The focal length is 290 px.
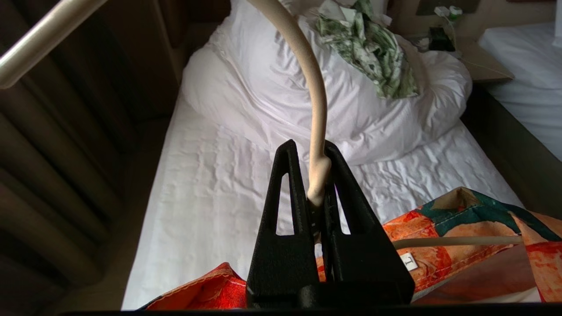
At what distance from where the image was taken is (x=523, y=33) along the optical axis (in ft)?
5.469

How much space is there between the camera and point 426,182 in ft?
3.041

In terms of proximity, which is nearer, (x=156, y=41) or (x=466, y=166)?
(x=466, y=166)

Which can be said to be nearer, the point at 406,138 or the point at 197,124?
the point at 406,138

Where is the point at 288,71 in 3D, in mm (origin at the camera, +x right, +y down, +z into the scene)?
(24, -271, 855)

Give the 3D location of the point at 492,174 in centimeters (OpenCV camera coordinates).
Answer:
(71.6, 4.6, 94.4)

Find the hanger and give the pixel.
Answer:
(317, 109)

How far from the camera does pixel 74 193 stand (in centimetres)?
137.1

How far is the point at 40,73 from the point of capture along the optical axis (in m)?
1.274

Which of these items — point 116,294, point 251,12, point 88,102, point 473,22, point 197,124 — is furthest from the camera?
point 473,22

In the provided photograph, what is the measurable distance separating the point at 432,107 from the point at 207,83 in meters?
0.839

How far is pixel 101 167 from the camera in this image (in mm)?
1543

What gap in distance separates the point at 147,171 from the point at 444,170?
1617mm

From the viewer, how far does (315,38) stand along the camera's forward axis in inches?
33.81

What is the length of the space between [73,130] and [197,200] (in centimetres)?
94.4

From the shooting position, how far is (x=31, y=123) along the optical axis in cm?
115.9

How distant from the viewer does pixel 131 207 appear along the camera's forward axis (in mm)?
1614

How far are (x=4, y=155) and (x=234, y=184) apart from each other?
3.012 ft
